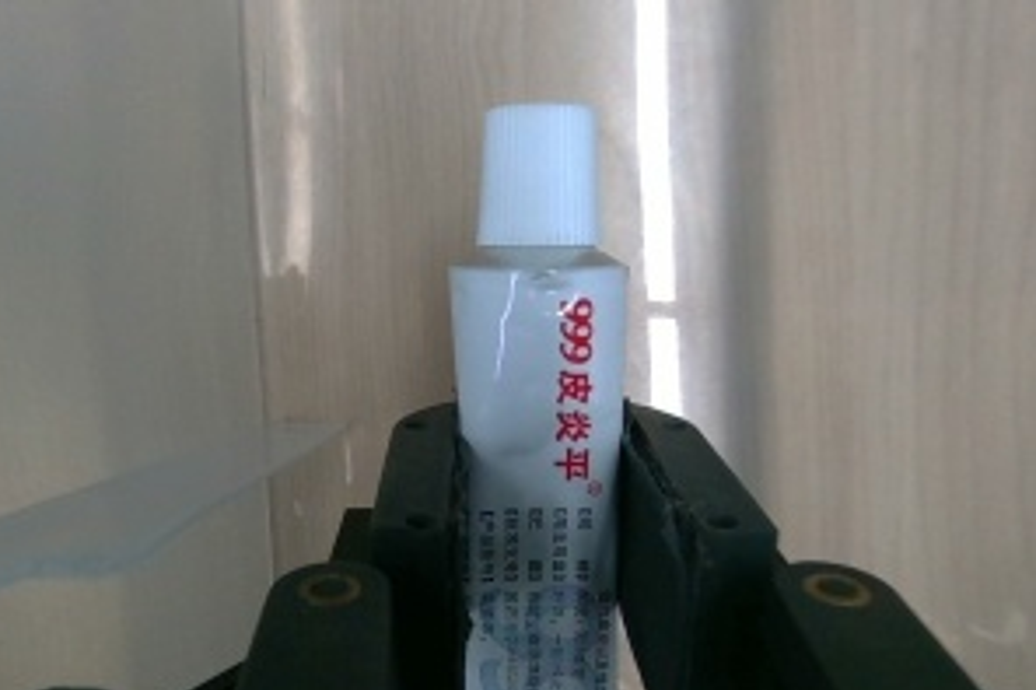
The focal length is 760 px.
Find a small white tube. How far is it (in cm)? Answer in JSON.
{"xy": [540, 288], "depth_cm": 8.8}
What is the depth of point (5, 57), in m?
0.133
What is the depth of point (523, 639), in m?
0.094
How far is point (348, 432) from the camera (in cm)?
14.2
